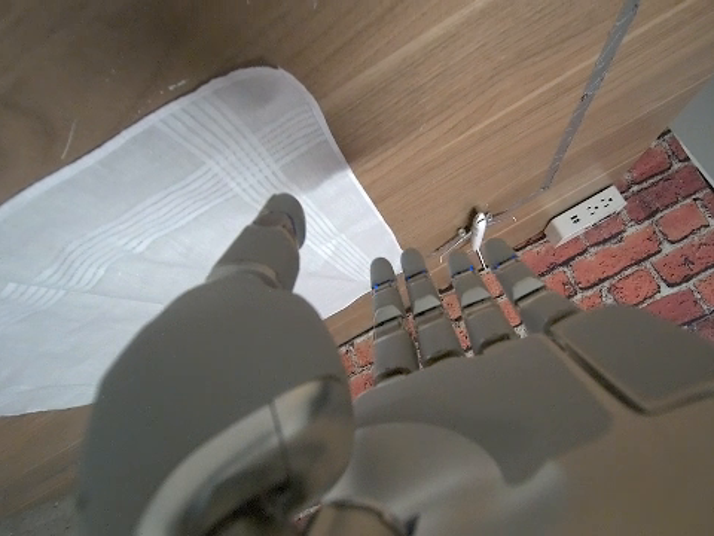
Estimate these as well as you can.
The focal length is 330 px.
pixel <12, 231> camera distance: 18.9 cm
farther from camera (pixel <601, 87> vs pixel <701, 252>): pixel <701, 252>
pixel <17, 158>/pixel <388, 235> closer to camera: pixel <17, 158>
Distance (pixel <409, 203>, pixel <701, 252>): 71.8 cm
